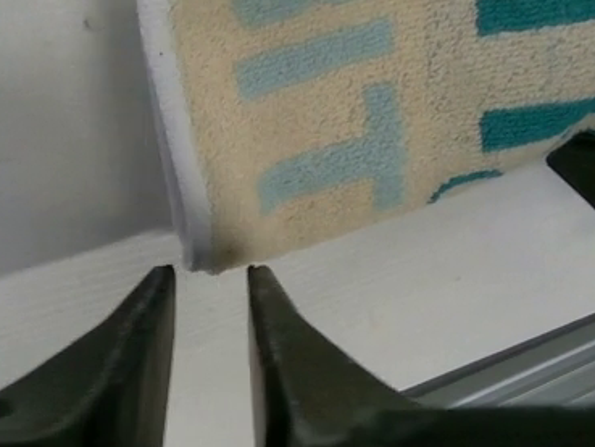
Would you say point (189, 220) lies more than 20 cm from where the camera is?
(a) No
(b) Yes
a
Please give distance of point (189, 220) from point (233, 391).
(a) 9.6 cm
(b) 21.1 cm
a
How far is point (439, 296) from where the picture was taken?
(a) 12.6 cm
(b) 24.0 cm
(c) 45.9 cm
b
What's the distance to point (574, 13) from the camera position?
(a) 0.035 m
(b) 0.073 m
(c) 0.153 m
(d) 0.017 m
c
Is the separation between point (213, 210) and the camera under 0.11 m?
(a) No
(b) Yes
a
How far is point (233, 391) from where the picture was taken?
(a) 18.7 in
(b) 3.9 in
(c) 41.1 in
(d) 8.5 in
d
